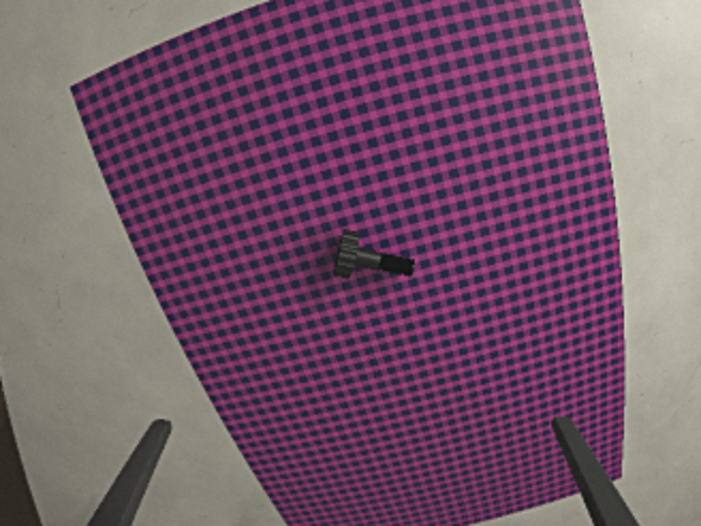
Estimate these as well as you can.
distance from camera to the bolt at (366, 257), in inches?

Estimated at 9.8 in.

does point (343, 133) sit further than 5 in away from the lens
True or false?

True.

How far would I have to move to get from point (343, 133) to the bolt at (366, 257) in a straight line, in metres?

About 0.062 m.

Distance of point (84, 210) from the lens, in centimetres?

Looks like 25.9 cm.

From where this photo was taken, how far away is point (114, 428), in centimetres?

Depth: 32.4 cm.

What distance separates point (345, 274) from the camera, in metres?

That's 0.249 m.

